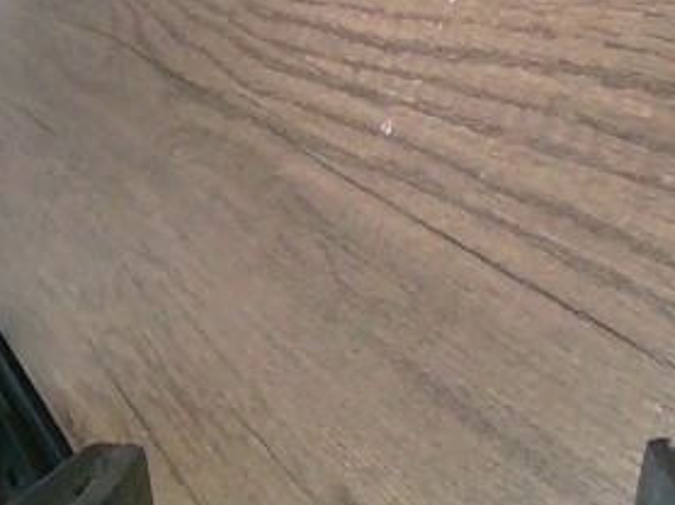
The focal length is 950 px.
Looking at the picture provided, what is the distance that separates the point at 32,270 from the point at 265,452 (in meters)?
0.258

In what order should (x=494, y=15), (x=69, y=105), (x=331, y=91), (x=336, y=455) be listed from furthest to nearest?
1. (x=69, y=105)
2. (x=331, y=91)
3. (x=336, y=455)
4. (x=494, y=15)

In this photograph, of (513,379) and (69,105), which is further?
(69,105)

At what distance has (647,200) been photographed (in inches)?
8.92

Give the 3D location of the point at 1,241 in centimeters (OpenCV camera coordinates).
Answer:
(-20.6, -0.8, 59.3)

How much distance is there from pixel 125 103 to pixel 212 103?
92mm

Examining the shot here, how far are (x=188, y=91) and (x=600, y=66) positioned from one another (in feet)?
0.751

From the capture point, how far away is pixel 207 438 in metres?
0.370

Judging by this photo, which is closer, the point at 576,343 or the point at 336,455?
the point at 576,343

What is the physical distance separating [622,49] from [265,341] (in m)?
0.171

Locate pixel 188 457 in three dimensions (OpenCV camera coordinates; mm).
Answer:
(-57, 79, 379)

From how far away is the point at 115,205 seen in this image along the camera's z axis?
0.468 metres

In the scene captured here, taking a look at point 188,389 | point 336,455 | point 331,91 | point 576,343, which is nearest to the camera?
point 576,343

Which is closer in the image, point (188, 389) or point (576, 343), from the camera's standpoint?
point (576, 343)

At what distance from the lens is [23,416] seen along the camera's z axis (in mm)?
512

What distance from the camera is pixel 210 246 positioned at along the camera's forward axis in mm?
389

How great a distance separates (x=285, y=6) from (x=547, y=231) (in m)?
0.170

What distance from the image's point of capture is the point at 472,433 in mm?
263

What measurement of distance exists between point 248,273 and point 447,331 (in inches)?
4.39

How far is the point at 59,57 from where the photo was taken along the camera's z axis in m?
0.564

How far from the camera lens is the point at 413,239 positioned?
0.958 ft

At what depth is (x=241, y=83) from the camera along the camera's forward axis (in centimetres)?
38.9

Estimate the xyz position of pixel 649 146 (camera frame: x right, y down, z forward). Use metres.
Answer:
(0.077, -0.026, 0.228)
